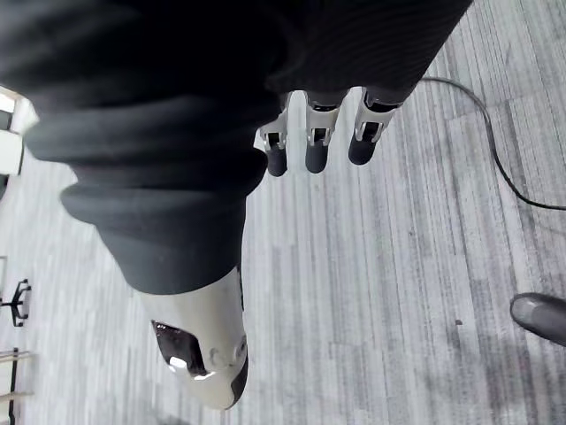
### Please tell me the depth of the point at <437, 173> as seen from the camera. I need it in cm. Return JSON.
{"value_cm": 53.6}

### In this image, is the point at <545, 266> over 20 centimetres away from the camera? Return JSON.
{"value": true}

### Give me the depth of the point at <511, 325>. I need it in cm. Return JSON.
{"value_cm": 43.3}

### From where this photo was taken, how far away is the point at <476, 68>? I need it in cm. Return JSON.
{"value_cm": 52.3}

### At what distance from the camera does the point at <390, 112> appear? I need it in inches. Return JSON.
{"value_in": 4.8}

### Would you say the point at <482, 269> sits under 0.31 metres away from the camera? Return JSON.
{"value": false}

